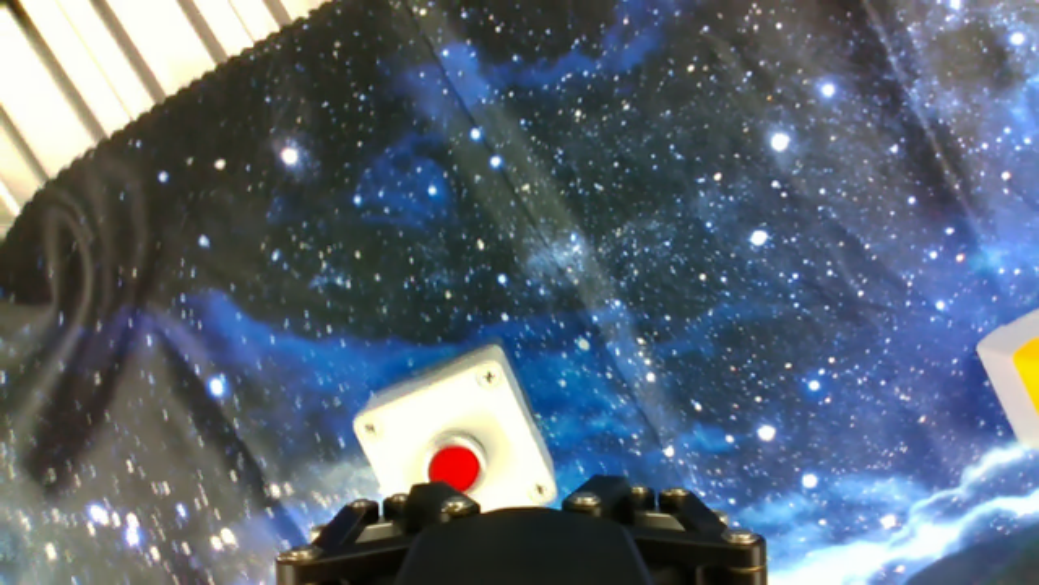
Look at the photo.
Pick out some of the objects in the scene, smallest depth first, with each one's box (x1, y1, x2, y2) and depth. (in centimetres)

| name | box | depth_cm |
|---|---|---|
| white box with red button | [354, 346, 557, 510] | 34.0 |
| galaxy print cloth | [0, 0, 1039, 585] | 41.3 |

